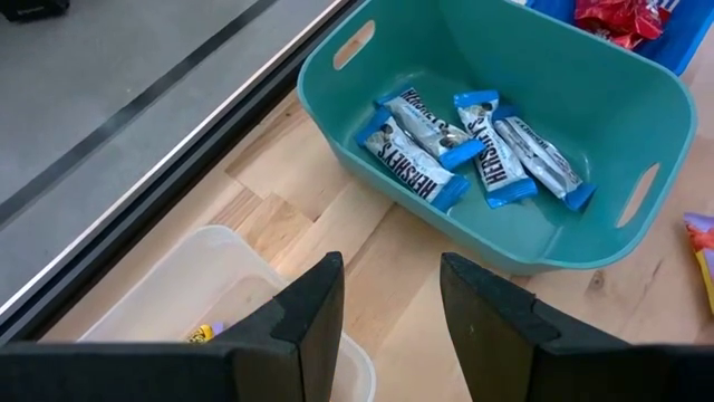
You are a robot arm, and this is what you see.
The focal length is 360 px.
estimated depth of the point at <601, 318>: 23 centimetres
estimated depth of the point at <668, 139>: 20 centimetres
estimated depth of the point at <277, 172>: 28 centimetres
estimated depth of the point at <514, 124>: 26 centimetres
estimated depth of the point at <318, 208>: 27 centimetres
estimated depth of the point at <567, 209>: 25 centimetres
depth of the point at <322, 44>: 23 centimetres
